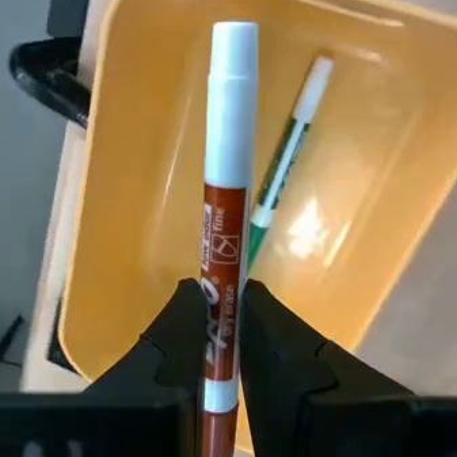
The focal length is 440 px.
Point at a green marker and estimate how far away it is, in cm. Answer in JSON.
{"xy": [322, 68], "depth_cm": 20.5}
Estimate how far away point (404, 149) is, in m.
0.212
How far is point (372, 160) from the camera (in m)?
0.220
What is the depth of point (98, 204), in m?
0.196
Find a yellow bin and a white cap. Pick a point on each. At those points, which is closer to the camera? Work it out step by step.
Yellow bin: at (433, 96), depth ~ 19.3 cm
White cap: at (233, 34), depth ~ 8.2 cm
Depths: 8.2 < 19.3
Closer to the camera: white cap
